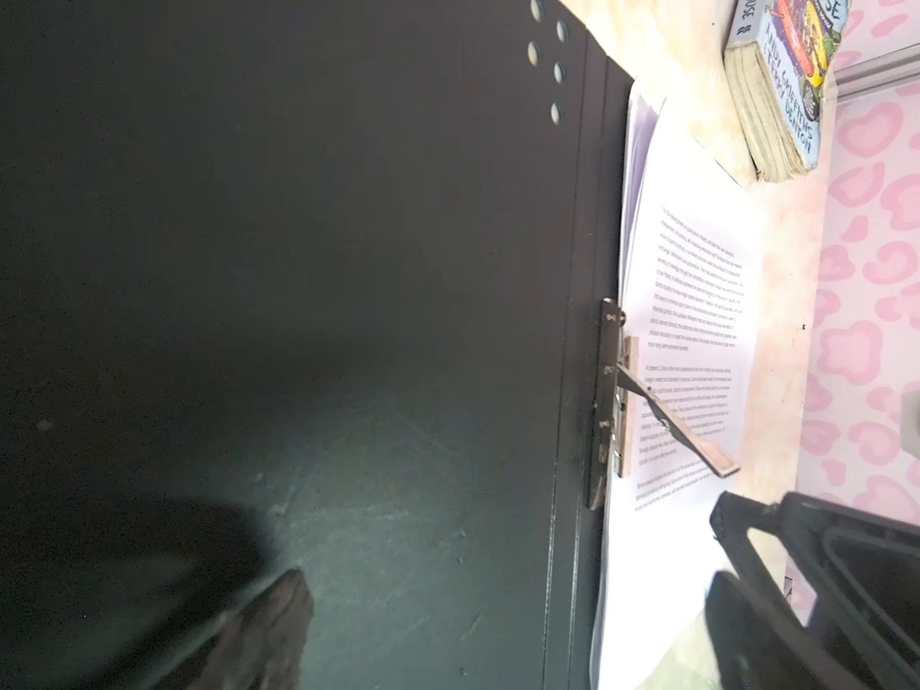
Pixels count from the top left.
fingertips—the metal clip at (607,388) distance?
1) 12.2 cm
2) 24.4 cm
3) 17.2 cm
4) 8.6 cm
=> 1) 12.2 cm
